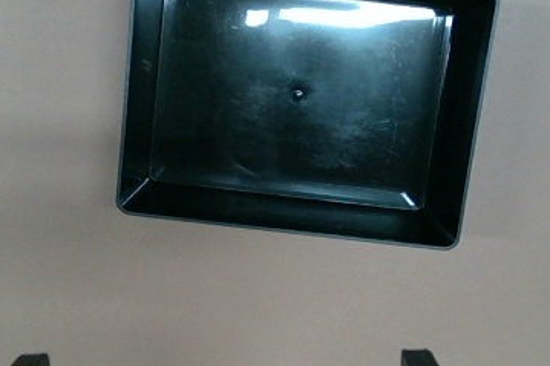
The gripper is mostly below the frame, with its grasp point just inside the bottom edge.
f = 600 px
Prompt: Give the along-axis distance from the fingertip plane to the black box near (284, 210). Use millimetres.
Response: Around 443 millimetres to go.

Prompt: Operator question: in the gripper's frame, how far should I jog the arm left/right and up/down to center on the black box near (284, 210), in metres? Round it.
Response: The gripper should go 0.03 metres right and 0.06 metres down.

